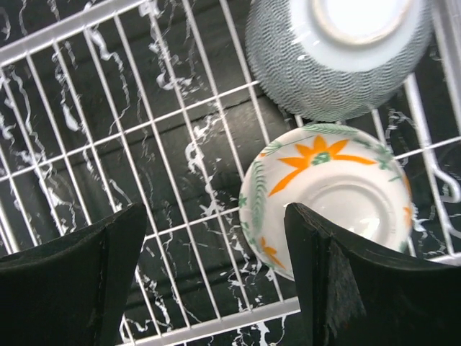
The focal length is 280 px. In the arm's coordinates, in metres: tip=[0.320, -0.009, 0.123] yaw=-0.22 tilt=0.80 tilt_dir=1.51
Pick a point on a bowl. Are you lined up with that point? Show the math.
Bowl: pixel (333, 169)
Where the gripper would land, going straight down: (237, 183)
Offset right in the picture ≈ 0.065 m
Offset up in the picture ≈ 0.020 m
Picture right, in the arm's axes = (cos(yaw), sin(yaw)) = (cos(-0.22), sin(-0.22)) = (0.976, -0.218)
Picture up, in the arm's axes = (-sin(yaw), cos(yaw)) = (0.218, 0.976)
Move = offset right · picture right + offset up · picture up = 0.065 · (0.976, -0.218) + 0.020 · (0.218, 0.976) = (0.068, 0.005) m
Target = tip + move = (0.320, -0.009) + (0.068, 0.005) = (0.388, -0.004) m
Length of the move = √(0.068² + 0.005²) = 0.068 m
Lined up (within 0.02 m)? 0.068 ≥ 0.02, so no
